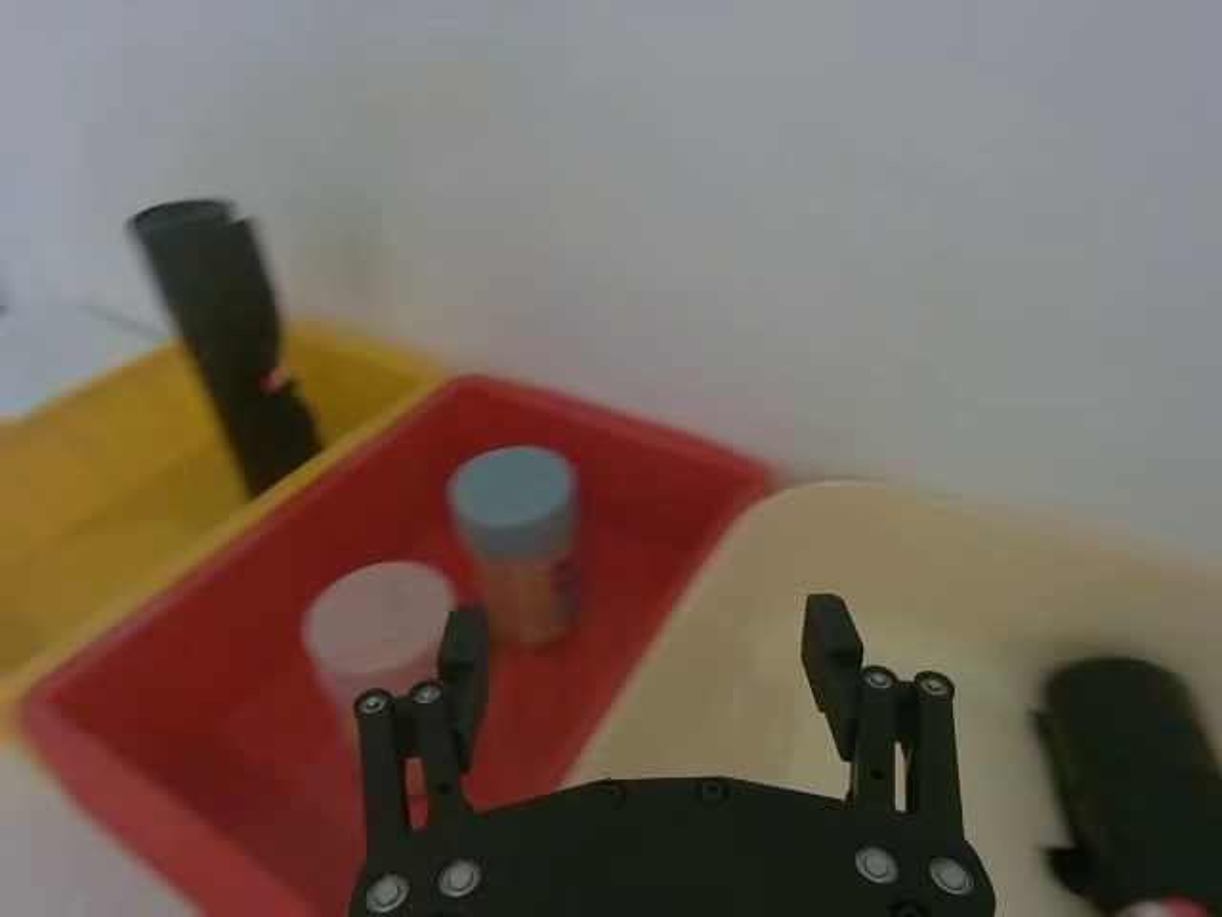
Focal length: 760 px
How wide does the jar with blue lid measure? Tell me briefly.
I'd say 4.4 centimetres.
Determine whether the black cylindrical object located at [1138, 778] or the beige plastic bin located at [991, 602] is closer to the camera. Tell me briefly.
That's the black cylindrical object.
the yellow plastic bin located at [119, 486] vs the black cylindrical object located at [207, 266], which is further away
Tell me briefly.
The yellow plastic bin, by depth.
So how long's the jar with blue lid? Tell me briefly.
8.8 centimetres or so.
